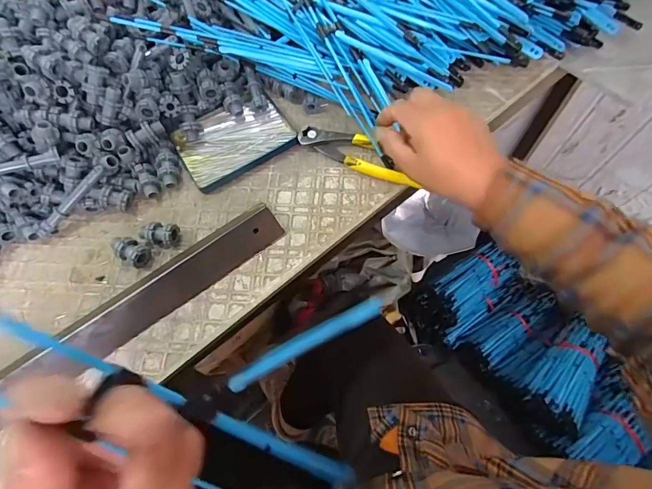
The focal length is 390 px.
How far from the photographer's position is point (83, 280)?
0.395m

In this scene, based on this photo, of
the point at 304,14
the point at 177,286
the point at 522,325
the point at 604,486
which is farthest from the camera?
the point at 522,325

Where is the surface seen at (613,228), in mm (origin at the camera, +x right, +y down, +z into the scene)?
(210, -12, 283)

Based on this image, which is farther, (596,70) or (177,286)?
(596,70)

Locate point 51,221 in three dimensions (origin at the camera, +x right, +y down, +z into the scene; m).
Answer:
(-0.291, -0.025, 0.409)

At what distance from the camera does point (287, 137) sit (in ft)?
1.498

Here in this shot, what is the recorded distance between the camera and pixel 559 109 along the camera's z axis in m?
0.724

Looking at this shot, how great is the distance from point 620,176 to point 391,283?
0.520 meters

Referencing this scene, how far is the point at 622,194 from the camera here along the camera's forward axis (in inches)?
28.71

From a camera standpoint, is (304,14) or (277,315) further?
(277,315)

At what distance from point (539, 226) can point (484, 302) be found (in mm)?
784

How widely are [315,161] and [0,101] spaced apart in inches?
13.39

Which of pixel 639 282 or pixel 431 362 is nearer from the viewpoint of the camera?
pixel 639 282

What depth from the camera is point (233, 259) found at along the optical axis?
1.278 ft

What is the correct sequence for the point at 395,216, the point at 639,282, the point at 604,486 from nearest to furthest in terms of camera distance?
the point at 604,486 < the point at 639,282 < the point at 395,216

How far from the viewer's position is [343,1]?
0.475 metres

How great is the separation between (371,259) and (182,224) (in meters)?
0.637

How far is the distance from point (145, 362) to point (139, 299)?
58 millimetres

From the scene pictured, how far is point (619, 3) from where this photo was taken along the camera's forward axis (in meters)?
0.506

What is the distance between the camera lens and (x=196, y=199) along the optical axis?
428 millimetres

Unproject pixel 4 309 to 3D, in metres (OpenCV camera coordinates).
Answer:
(-0.319, 0.064, 0.384)

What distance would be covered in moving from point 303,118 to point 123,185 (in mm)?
215

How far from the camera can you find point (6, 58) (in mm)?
380
